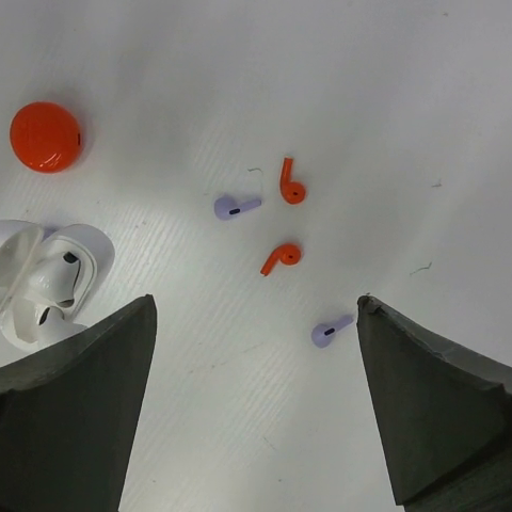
Q: Which would a tape measure from the camera show a bigger reading for, the white earbud at pixel 53,280 or the purple earbud at pixel 323,331?
A: the purple earbud
Q: Should a person facing the camera turn left to look at the white earbud at pixel 53,280?
A: no
Q: Which side of the white earbud at pixel 53,280 would I tap, left or right as seen in the image, to move it closer to the purple earbud at pixel 323,331?
A: left
Q: If a portrait-mode effect kept the foreground crisp and blurred the background, which of the purple earbud at pixel 323,331 or the white earbud at pixel 53,280 would end up blurrier?
A: the purple earbud
